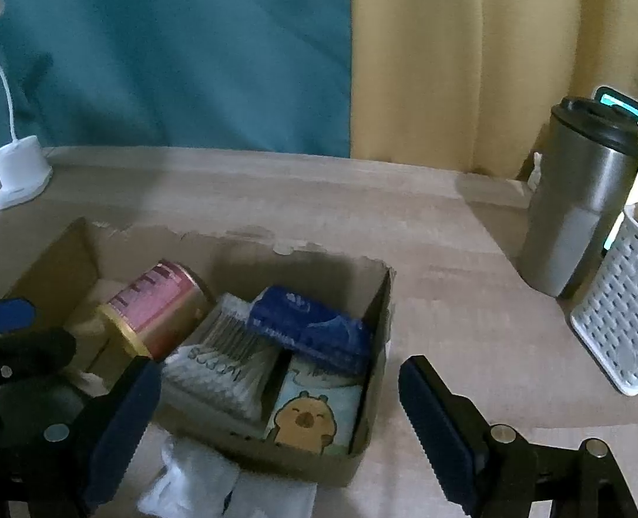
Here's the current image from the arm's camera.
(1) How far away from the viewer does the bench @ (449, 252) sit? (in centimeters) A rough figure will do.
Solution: About 33 centimeters from the camera.
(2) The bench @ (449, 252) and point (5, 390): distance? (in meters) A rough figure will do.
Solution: Looks like 0.39 meters.
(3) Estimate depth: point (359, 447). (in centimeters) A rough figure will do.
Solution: I'd say 14 centimeters.
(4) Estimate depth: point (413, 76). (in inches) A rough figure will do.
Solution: About 15 inches.
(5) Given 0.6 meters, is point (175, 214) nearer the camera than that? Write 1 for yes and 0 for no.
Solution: 1
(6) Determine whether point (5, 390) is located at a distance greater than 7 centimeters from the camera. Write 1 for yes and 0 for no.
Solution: 1
